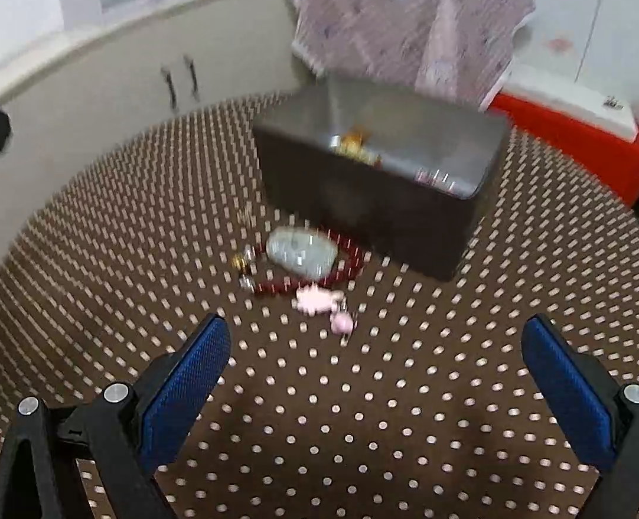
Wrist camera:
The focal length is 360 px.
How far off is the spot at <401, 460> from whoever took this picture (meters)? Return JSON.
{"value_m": 0.148}
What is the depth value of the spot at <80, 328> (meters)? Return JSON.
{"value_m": 0.205}
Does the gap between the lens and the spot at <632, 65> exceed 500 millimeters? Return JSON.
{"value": true}
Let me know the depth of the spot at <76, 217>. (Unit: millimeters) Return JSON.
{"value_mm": 271}
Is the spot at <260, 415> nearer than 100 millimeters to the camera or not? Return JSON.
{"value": false}
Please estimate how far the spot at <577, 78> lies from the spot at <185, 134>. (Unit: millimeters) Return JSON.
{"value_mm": 1547}
